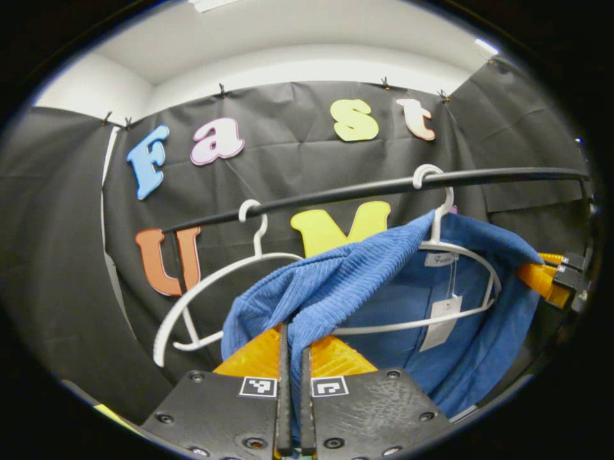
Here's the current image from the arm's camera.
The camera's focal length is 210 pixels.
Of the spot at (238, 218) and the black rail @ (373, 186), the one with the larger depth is the spot at (238, 218).
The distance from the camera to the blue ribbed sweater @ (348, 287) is thirteen centimetres.
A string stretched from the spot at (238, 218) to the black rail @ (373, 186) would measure eighteen centimetres.
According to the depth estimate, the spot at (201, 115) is sixty-one centimetres from the camera.
